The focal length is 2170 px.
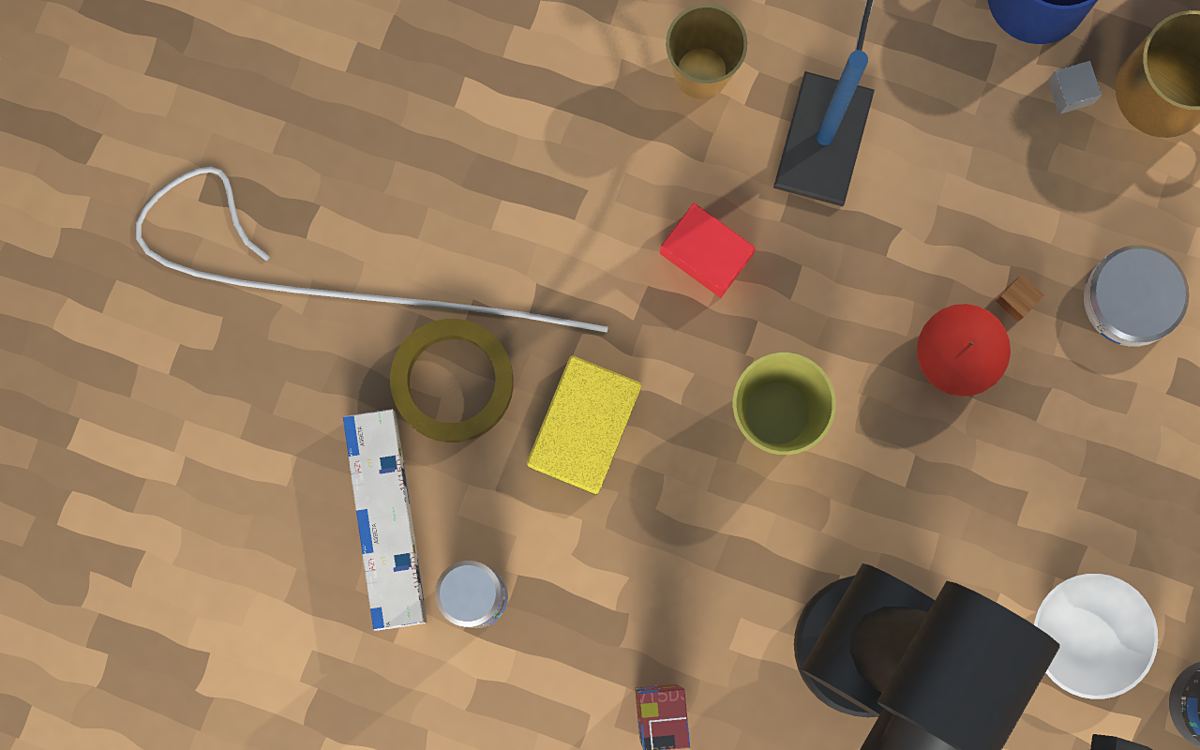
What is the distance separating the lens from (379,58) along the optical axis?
1926 millimetres

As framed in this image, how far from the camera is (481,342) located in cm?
187.0

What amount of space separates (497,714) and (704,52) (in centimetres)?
60.8

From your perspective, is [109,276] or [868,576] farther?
[109,276]

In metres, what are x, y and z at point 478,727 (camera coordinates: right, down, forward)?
(-0.104, 0.301, 1.853)

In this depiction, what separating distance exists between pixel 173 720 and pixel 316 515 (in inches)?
8.34

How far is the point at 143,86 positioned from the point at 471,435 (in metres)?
0.43

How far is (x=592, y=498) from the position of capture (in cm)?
187.7

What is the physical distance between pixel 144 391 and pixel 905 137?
27.68 inches

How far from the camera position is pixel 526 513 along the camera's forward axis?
6.153 feet

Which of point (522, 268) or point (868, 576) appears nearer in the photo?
point (868, 576)

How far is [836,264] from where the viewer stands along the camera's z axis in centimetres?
190.2

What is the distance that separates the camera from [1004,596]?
73.47 inches

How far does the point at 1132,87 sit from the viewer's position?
1.87 meters

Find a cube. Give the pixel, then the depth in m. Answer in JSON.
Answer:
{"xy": [1074, 87], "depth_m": 1.888}

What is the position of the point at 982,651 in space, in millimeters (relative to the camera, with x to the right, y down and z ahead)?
(262, 189, 1485)

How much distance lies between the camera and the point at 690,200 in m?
1.91

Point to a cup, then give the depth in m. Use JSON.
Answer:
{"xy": [705, 49], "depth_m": 1.922}

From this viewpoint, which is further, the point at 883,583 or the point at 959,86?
the point at 959,86
